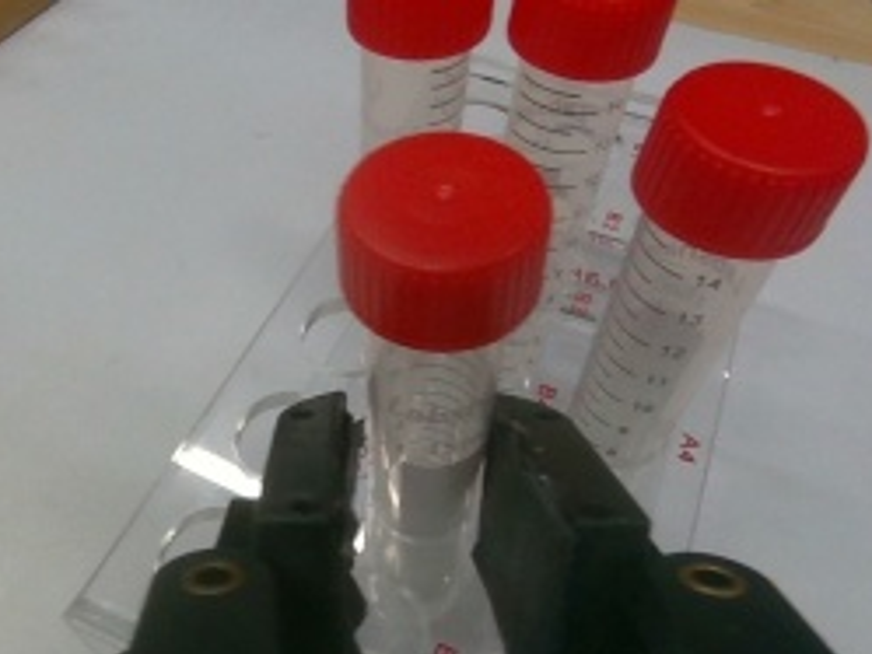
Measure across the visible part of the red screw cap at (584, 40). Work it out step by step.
True size ≈ 1.9 cm
Edges: (509, 40), (660, 40)
Size in the image = 660 − 509 = 151 px
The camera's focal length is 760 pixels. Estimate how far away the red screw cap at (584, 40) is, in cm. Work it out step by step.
Depth = focal length × true size / size in the image = 760 × 1.9 / 151 = 9.6 cm
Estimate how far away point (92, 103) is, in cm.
29.8
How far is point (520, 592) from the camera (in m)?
0.086
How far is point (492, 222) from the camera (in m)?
0.064
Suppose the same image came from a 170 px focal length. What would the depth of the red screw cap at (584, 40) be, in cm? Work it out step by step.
Depth = focal length × true size / size in the image = 170 × 1.9 / 151 = 2.1 cm
